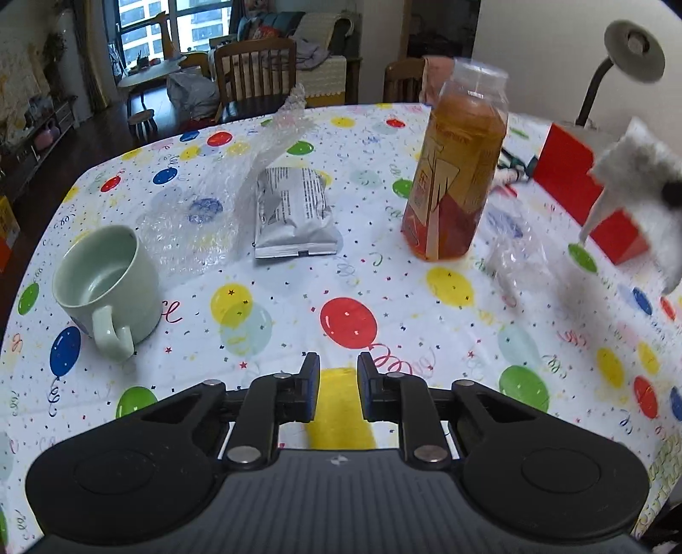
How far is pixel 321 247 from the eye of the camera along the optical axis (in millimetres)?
291

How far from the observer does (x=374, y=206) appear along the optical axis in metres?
0.344

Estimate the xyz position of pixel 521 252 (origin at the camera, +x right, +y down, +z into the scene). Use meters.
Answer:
(0.203, -0.035, 0.310)

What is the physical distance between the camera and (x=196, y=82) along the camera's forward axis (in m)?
1.793

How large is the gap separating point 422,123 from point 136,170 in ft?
1.647

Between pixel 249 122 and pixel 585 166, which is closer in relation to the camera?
pixel 585 166

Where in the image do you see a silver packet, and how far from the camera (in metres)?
(294,213), 0.283 metres

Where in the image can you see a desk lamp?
(631,56)

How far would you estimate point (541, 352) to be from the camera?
0.231 m

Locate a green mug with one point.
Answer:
(107,281)

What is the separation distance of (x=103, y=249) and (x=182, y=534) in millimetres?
260

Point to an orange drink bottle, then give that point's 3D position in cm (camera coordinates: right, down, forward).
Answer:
(458, 171), at (9.2, -8.6, 22.1)

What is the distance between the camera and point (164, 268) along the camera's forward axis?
27.8 cm

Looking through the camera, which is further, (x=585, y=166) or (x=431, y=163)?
(x=585, y=166)

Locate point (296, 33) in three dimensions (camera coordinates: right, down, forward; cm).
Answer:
(-31.5, -189.5, 185.5)

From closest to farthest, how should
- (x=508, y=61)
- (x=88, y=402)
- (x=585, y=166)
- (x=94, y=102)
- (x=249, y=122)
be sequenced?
(x=88, y=402), (x=585, y=166), (x=249, y=122), (x=508, y=61), (x=94, y=102)

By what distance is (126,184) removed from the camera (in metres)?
0.381

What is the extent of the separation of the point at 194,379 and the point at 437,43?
3.770 metres

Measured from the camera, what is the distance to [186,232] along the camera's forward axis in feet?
1.021

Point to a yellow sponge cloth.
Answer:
(339,411)

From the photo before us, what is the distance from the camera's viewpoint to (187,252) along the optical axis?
0.292 metres

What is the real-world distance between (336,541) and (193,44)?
493.7cm
